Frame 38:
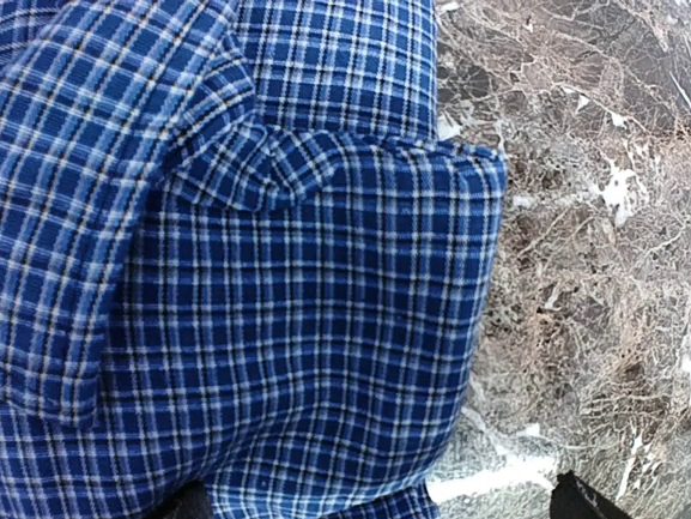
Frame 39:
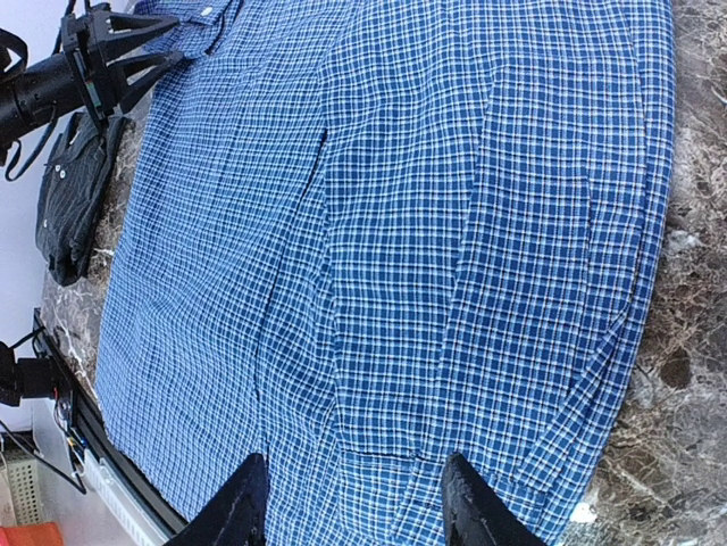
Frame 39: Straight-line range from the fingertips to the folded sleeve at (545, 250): 0.117 m.
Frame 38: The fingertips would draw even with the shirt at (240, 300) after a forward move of 0.015 m.
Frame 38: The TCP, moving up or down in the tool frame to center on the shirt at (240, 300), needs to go 0.050 m up.
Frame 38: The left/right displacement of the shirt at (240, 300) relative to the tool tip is 0.031 m to the left.
